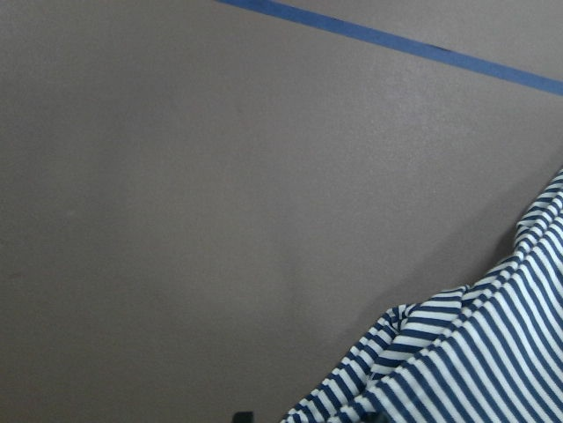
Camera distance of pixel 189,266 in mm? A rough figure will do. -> 183 mm
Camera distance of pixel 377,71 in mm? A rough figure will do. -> 226 mm
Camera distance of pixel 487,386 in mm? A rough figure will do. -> 179 mm
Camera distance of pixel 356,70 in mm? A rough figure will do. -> 224 mm
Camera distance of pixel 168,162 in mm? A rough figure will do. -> 195 mm
